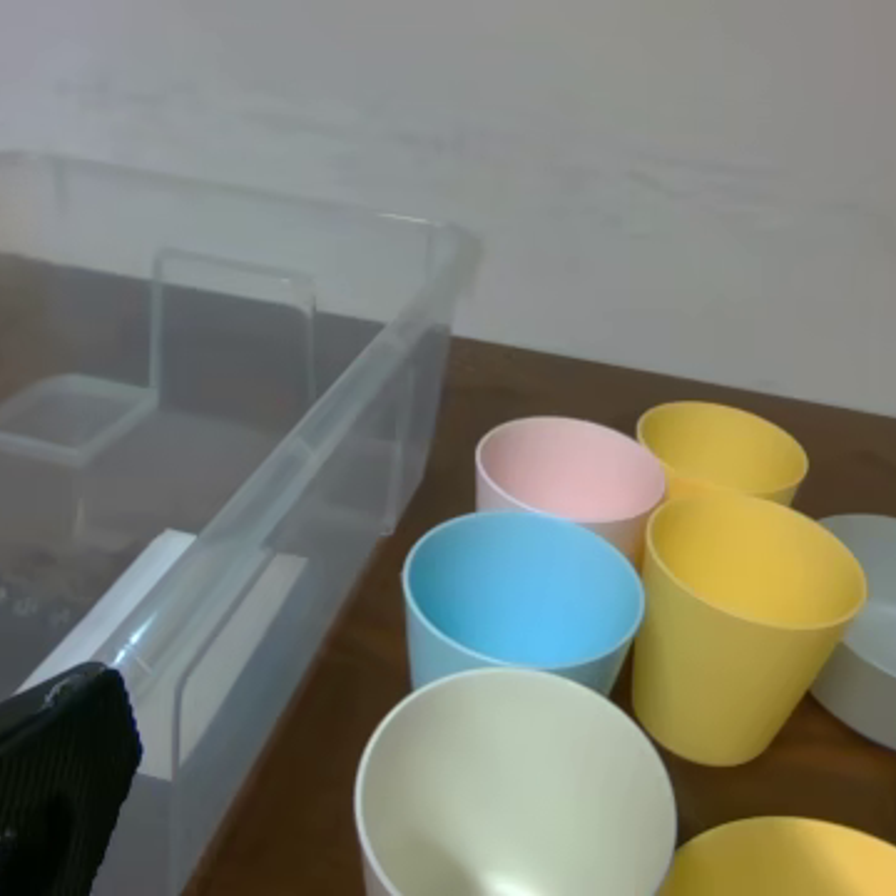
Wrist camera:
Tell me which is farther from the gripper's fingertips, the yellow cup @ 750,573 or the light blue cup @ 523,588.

The yellow cup

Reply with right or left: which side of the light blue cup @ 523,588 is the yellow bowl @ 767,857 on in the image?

Right

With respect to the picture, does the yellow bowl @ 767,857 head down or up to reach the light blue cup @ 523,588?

Up

